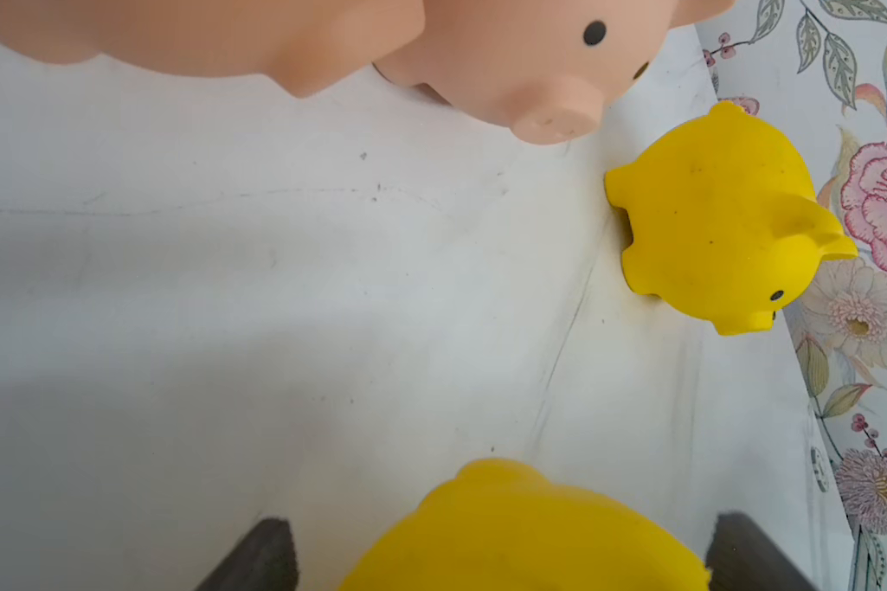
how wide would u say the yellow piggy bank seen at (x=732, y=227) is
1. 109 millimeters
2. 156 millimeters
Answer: 1. 109 millimeters
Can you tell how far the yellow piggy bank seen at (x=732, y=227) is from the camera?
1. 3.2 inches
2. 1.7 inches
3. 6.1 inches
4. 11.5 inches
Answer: 4. 11.5 inches
